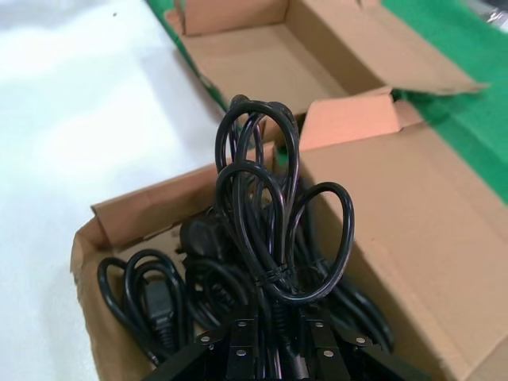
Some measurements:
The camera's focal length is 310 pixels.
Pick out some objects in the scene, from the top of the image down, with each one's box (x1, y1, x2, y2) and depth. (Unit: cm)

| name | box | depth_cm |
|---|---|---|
| brown cardboard box | [166, 0, 482, 114] | 47.5 |
| brown cardboard box | [71, 94, 508, 381] | 30.2 |

